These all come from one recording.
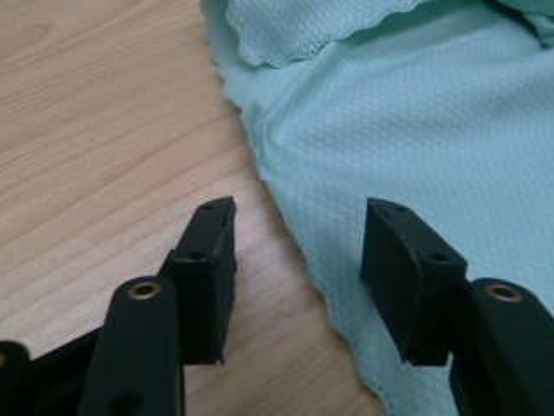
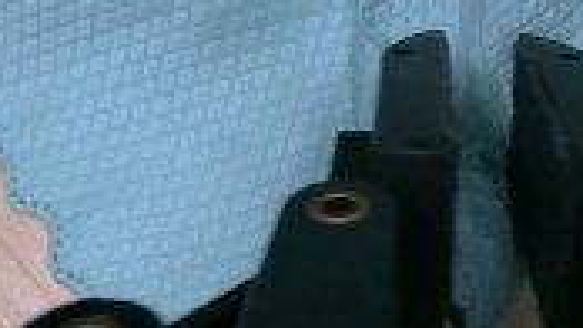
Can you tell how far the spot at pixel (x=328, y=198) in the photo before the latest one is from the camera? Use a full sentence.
The z-distance from the camera to the spot at pixel (x=328, y=198) in the photo before the latest one is 4 in.

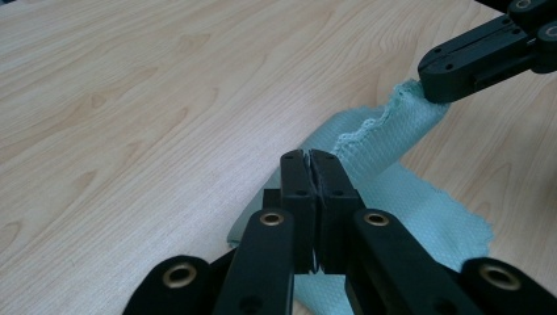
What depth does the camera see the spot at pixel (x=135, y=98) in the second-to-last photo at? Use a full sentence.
Measured from the camera, the spot at pixel (x=135, y=98) in the second-to-last photo is 5 in away.

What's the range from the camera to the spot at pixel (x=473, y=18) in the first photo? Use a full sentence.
From the look of it, the spot at pixel (x=473, y=18) in the first photo is 7 in from the camera.

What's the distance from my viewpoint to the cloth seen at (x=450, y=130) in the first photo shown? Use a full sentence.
Measured from the camera, the cloth seen at (x=450, y=130) in the first photo shown is 5 in away.

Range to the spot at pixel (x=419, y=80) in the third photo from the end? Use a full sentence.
The estimated depth of the spot at pixel (x=419, y=80) in the third photo from the end from the camera is 5 in.

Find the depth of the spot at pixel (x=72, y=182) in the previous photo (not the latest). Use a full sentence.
From where the picture was taken, the spot at pixel (x=72, y=182) in the previous photo (not the latest) is about 5 in away.

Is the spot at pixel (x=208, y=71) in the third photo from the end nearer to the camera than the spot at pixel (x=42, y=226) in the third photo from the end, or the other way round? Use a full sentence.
Checking the spot at pixel (x=42, y=226) in the third photo from the end against the spot at pixel (x=208, y=71) in the third photo from the end, the one with less depth is the spot at pixel (x=42, y=226) in the third photo from the end.

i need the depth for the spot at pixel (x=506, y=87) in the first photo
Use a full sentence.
The spot at pixel (x=506, y=87) in the first photo is at a depth of 5 in.

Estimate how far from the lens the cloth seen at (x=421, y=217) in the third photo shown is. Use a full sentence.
The camera's distance to the cloth seen at (x=421, y=217) in the third photo shown comes out to 8 in.

